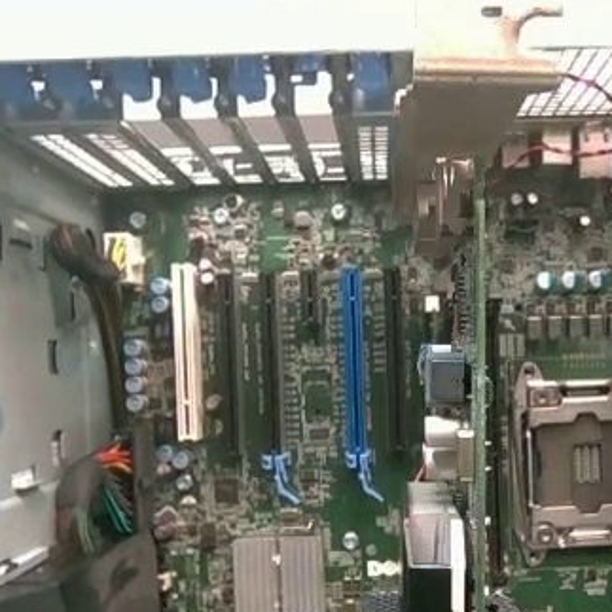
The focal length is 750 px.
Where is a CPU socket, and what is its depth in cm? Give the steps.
Pixel: (584, 438)
Opposite edges: (584, 379), (589, 546)
Span in the image = sqrt((589 - 584)^2 + (546 - 379)^2) = 167 px
True span: about 8.4 cm
Distance from the camera = focal length * true span / span in the image = 750 * 8.4 / 167 = 37.7 cm
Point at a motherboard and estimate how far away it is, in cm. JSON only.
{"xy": [306, 357], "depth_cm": 37.5}
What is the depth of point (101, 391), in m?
0.360
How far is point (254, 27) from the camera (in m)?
0.222
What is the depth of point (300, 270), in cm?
37.4
